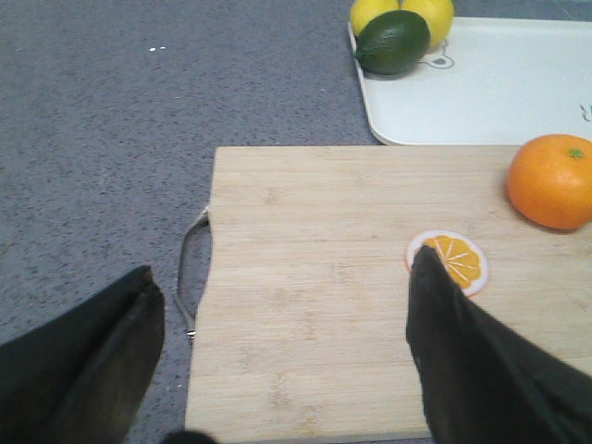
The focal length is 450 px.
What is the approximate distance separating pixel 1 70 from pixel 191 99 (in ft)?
0.68

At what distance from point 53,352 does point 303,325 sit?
225mm

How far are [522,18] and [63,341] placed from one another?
731mm

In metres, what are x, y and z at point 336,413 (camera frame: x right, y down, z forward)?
(0.022, 0.117, 0.253)

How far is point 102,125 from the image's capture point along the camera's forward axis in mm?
432

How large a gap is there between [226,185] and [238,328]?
4.93 inches

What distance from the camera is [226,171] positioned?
0.38 metres

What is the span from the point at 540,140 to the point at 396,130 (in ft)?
0.43

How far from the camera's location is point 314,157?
39.4 cm

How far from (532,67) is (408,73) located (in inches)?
6.09

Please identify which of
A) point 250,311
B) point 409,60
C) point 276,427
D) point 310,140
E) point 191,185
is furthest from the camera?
point 409,60

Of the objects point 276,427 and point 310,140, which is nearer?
point 276,427

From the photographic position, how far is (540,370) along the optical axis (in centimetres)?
7.3

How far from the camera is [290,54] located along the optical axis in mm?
543

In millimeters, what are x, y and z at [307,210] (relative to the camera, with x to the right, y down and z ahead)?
(8, 7, 352)

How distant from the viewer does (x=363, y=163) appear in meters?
0.39

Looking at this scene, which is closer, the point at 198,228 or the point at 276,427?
the point at 276,427

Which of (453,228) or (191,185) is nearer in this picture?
(453,228)

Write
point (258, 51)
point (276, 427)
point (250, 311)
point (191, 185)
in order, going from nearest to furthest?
point (276, 427), point (250, 311), point (191, 185), point (258, 51)

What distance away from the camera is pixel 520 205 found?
353mm

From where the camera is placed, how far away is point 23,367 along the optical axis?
6.7 cm

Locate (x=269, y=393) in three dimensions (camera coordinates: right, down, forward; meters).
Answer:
(-0.015, 0.108, 0.258)

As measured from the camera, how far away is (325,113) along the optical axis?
0.47 meters
